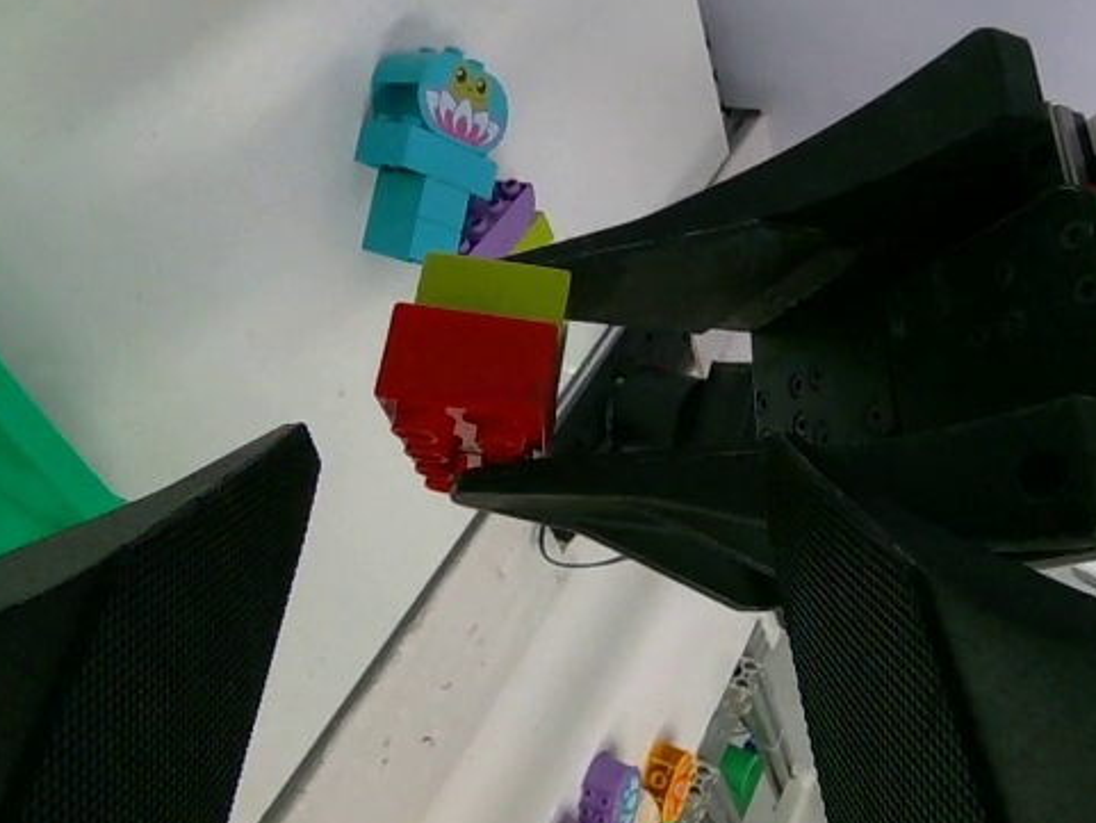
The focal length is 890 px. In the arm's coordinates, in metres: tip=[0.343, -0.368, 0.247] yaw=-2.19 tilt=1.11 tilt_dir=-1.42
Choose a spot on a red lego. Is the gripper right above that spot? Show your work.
Red lego: pixel (468, 379)
Going straight down, the gripper lands at: (416, 411)
Gap right in the picture ≈ 0.007 m
Gap up in the picture ≈ 0.005 m
Picture right, in the arm's axes = (cos(yaw), sin(yaw)) = (cos(-2.19), sin(-2.19)) = (-0.580, -0.814)
Picture up, in the arm's axes = (-sin(yaw), cos(yaw)) = (0.814, -0.580)
Move = gap right × picture right + gap up × picture up = 0.007 × (-0.580, -0.814) + 0.005 × (0.814, -0.580) = (0.000, -0.009) m
New position = tip + move = (0.343, -0.368) + (0.000, -0.009) = (0.343, -0.377) m
Length of the move = √(0.000² + (-0.009)²) = 0.009 m
Lined up (within 0.02 m)? 0.009 < 0.02, so yes
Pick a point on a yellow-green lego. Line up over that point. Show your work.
Yellow-green lego: pixel (497, 288)
Going straight down, the gripper lands at: (416, 411)
Gap right in the picture ≈ 0.030 m
Gap up in the picture ≈ 0.019 m
Picture right, in the arm's axes = (cos(yaw), sin(yaw)) = (cos(-2.19), sin(-2.19)) = (-0.580, -0.814)
Picture up, in the arm's axes = (-sin(yaw), cos(yaw)) = (0.814, -0.580)
Move = gap right × picture right + gap up × picture up = 0.030 × (-0.580, -0.814) + 0.019 × (0.814, -0.580) = (-0.002, -0.035) m
New position = tip + move = (0.343, -0.368) + (-0.002, -0.035) = (0.341, -0.403) m
Length of the move = √((-0.002)² + (-0.035)²) = 0.035 m
Lined up before moving (within 0.02 m)? 0.035 ≥ 0.02, so no
